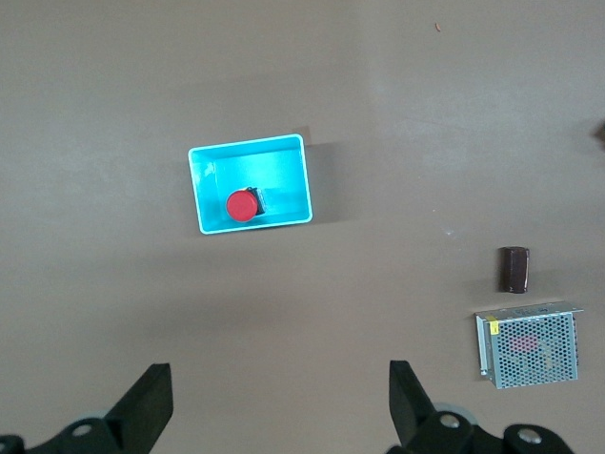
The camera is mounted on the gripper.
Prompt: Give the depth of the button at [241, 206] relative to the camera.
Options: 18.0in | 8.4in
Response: 18.0in

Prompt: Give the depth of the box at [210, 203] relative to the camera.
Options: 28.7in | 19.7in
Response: 19.7in

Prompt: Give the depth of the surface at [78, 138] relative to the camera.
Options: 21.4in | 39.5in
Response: 21.4in

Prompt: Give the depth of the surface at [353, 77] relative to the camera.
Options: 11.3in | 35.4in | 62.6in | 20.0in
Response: 20.0in

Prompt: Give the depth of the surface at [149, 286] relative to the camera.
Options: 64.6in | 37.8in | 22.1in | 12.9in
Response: 22.1in

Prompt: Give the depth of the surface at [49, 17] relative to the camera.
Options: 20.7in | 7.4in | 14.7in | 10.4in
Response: 20.7in

